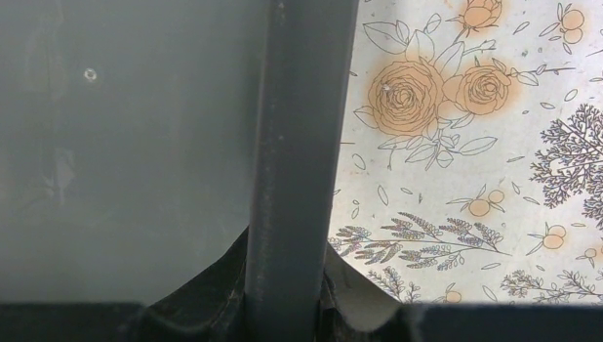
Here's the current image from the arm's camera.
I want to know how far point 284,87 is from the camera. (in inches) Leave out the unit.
3.0
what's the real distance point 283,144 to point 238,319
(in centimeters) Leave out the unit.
4.0
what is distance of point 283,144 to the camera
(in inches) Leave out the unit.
3.1
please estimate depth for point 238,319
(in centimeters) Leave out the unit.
9.1
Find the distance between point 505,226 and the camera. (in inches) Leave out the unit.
9.8
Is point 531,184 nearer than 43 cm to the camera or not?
Yes.
